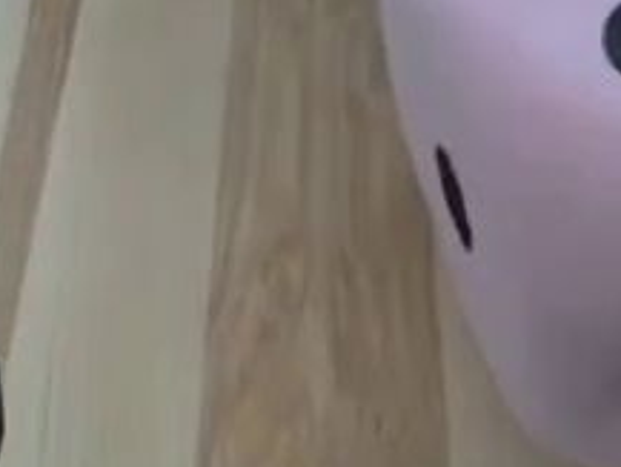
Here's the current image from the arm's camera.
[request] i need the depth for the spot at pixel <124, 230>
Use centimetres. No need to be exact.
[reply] 20cm
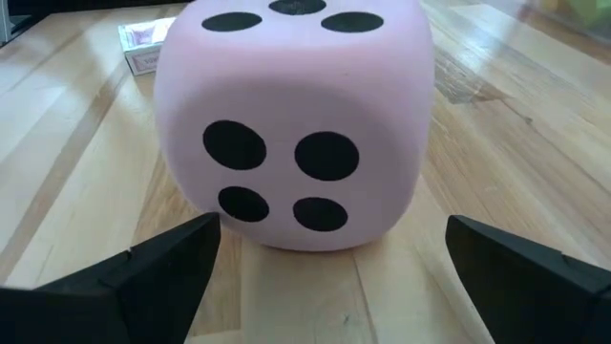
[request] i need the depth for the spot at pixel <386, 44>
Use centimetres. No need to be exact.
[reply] 7cm
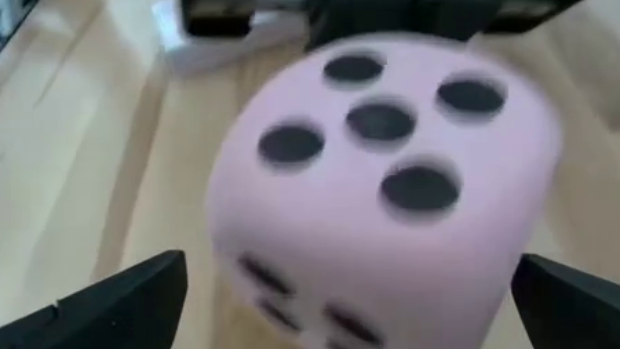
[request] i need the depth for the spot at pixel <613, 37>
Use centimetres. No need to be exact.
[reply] 25cm
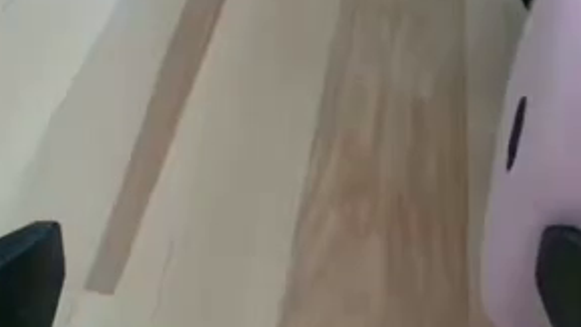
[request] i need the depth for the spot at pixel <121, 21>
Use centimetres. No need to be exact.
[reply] 25cm
